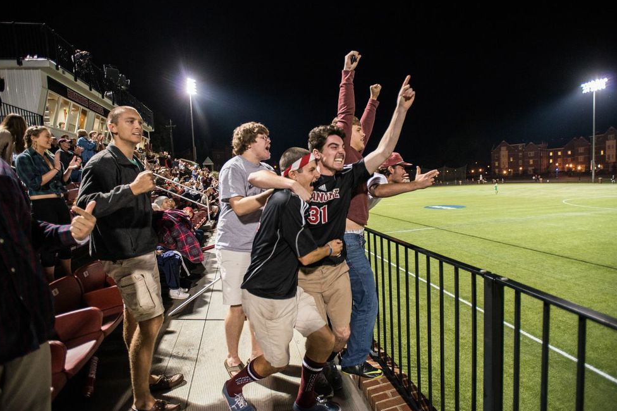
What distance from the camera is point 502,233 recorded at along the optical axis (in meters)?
10.9

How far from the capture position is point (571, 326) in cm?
415

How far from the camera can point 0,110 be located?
1306cm

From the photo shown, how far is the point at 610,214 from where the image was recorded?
14.8 metres

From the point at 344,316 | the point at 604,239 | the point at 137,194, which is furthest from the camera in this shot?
the point at 604,239

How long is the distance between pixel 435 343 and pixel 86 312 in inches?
136

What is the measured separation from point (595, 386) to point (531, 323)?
128 centimetres

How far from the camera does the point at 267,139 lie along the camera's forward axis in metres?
3.06

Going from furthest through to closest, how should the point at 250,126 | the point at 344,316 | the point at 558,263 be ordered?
1. the point at 558,263
2. the point at 250,126
3. the point at 344,316

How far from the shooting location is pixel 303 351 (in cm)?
334

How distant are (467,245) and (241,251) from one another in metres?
8.24

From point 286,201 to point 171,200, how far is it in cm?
210

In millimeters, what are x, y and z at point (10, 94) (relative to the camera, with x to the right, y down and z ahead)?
(-12566, -4682, 14412)

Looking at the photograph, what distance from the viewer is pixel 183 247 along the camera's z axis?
475 centimetres

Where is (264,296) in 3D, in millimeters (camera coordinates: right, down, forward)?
(-283, 591, 2188)

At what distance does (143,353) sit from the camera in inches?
92.9

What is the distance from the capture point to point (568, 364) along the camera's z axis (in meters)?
3.34

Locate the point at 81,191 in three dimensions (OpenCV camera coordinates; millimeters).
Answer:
(-1478, -89, 2225)

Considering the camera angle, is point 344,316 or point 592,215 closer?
point 344,316

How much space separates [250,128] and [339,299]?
1648 mm

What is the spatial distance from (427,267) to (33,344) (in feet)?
7.36

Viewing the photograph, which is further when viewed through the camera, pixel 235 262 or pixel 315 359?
pixel 235 262

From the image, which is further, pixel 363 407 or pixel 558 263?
pixel 558 263
